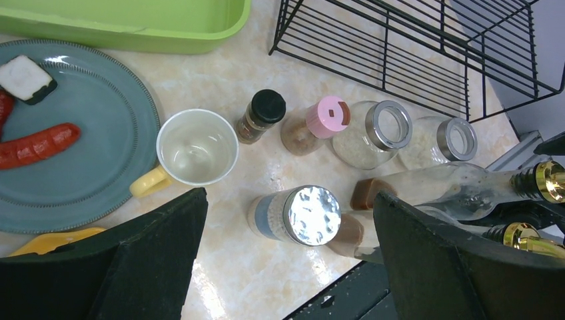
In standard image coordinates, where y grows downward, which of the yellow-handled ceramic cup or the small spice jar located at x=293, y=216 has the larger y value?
the small spice jar
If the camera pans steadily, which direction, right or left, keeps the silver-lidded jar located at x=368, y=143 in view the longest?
right
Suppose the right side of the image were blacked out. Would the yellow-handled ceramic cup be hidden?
no
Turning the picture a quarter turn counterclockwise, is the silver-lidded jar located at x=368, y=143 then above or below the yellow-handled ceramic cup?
above
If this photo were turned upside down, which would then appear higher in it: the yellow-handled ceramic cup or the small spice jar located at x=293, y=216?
the small spice jar
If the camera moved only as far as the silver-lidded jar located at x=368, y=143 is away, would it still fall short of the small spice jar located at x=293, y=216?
no
